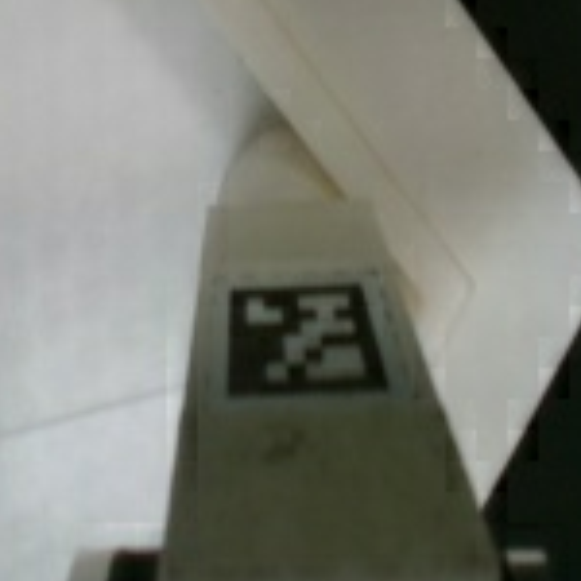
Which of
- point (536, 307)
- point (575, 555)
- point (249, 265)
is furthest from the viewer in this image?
point (575, 555)

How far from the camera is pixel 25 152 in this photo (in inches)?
5.38

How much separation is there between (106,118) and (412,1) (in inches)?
2.72

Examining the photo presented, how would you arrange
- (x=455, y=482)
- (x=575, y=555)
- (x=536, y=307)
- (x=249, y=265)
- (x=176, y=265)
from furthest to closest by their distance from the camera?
(x=575, y=555) → (x=176, y=265) → (x=536, y=307) → (x=249, y=265) → (x=455, y=482)

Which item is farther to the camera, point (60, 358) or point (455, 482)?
point (60, 358)

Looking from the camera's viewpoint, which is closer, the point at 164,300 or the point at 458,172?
the point at 458,172

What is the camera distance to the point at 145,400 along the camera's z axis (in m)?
0.152

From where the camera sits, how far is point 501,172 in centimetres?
11.6

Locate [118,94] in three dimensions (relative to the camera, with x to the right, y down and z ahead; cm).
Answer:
(-3.9, -2.5, 13.5)

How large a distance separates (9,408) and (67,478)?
0.057 feet

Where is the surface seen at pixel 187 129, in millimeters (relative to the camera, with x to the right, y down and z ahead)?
(-23, -21, 138)

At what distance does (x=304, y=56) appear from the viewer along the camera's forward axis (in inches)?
4.31

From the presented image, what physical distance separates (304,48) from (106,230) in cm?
5.9

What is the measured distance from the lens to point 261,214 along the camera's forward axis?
0.357 ft

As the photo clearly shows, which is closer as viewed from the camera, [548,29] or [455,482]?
[455,482]

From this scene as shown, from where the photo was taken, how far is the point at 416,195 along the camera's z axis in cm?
11.6

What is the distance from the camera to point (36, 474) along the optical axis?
0.507ft

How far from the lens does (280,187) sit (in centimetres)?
12.5

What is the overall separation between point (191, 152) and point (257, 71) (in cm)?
3.4

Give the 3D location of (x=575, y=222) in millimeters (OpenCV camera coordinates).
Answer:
(54, -7, 119)

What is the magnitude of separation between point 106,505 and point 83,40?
0.067 m

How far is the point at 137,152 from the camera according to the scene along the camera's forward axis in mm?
138

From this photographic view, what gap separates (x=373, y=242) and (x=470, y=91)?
27mm
